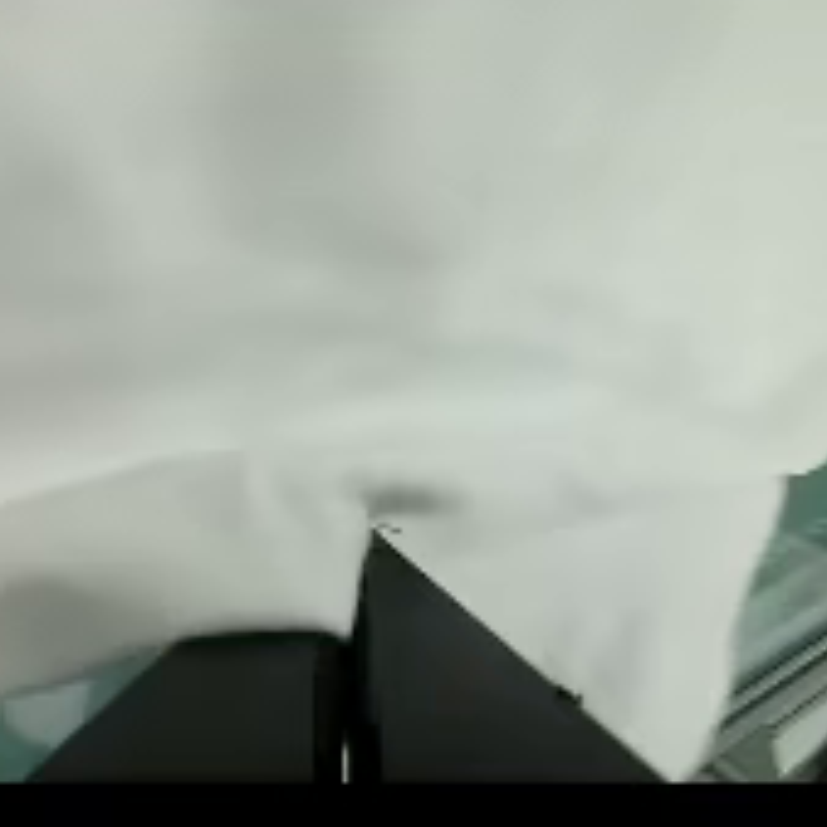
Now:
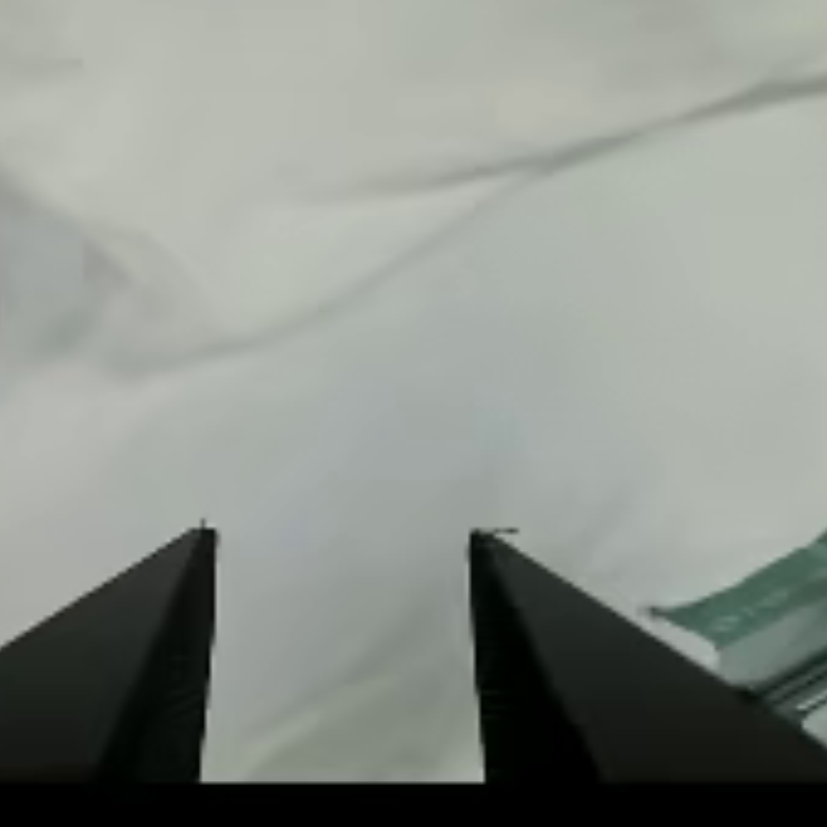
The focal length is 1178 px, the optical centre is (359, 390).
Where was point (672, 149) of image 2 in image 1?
out of view
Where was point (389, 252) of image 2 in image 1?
out of view
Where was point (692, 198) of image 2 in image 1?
out of view
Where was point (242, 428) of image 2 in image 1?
out of view
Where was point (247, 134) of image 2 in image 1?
out of view
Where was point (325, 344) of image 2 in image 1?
out of view
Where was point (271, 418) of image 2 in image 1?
out of view
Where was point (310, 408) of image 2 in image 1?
out of view
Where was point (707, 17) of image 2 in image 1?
out of view
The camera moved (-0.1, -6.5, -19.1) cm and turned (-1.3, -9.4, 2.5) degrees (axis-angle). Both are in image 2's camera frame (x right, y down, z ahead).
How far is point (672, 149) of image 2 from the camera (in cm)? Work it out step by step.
In image 1: out of view, so can't triangulate
Depth ≈ 33.5 cm
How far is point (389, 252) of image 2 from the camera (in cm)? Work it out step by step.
In image 1: out of view, so can't triangulate
Depth ≈ 29.5 cm
